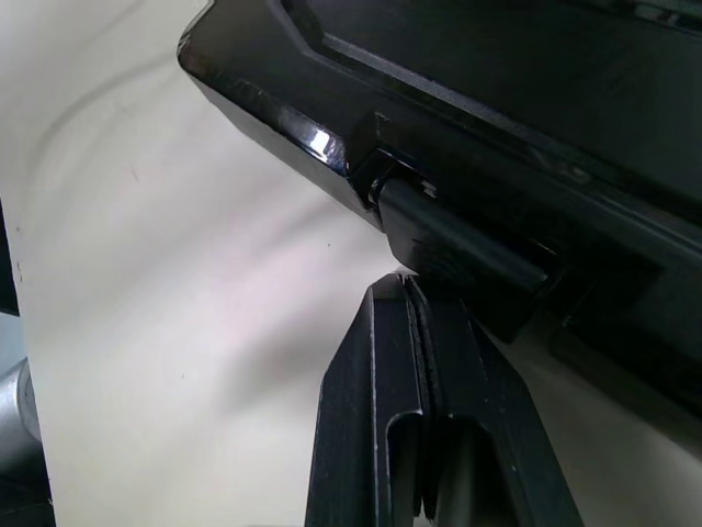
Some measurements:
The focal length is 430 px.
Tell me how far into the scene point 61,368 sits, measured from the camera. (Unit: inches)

5.0 in or so.

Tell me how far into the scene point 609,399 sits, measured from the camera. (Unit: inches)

3.1 in or so.

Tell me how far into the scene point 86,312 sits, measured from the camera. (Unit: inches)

5.1 in or so.

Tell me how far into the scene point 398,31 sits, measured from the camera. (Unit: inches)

3.1 in or so.

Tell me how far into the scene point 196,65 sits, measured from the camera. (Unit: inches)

3.7 in or so.

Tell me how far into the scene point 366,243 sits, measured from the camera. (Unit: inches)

4.3 in or so.

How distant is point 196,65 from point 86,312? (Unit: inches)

I get 3.3 in.

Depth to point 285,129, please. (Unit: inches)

About 3.2 in from the camera.

